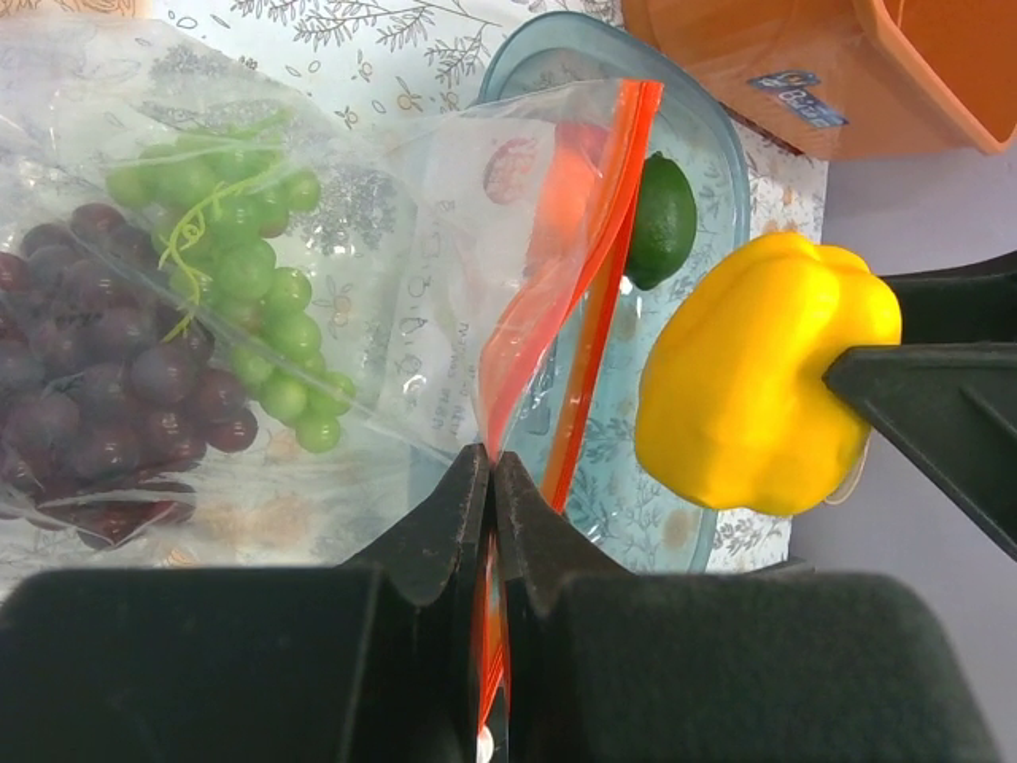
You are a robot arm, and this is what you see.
(1) With the gripper opened to 80 mm, will the yellow pepper @ column 739, row 422 fit between the fingers? (Y/N)
Solution: Y
(2) Give me the range from the camera to the yellow pepper @ column 739, row 422. Report lengths in mm.
Solution: about 187 mm
(3) Please tell me how long the yellow pepper @ column 739, row 422 is. Report lengths in mm.
Solution: about 89 mm
